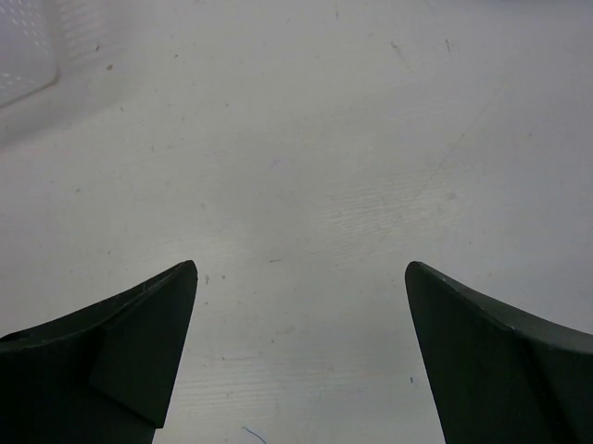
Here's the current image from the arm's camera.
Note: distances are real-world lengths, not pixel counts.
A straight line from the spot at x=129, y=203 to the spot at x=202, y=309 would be 12.2 cm long.
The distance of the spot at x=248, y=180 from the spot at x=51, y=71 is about 23.1 cm.
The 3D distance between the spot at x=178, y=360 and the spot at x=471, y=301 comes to 9.9 cm.
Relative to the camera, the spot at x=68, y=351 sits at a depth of 6.9 cm.
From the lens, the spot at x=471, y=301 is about 10.2 cm away.
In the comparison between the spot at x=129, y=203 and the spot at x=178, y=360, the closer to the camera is the spot at x=178, y=360.
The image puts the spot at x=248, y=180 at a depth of 31.8 cm.
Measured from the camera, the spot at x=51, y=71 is 35.3 cm away.
